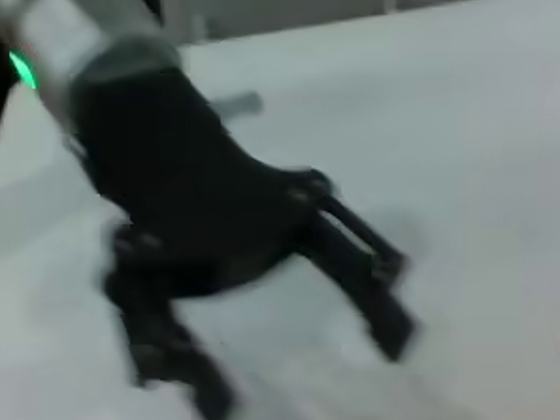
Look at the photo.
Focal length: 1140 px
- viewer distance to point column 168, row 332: 37.6 centimeters
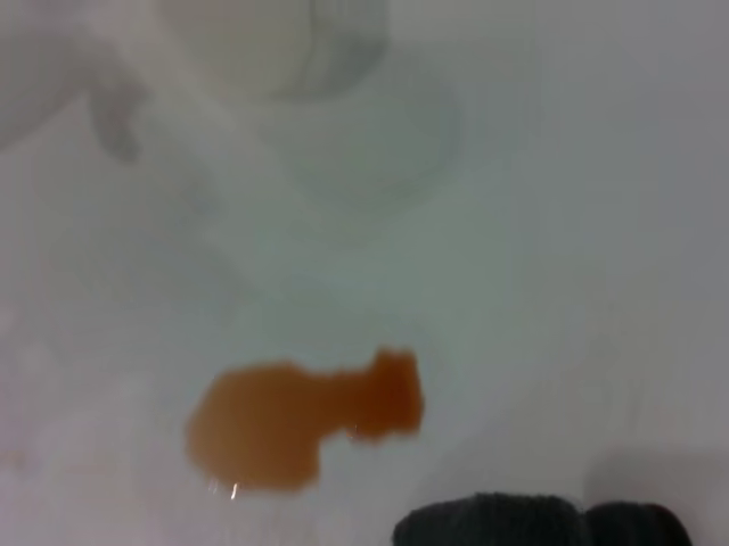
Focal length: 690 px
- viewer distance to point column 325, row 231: 27.0 centimeters
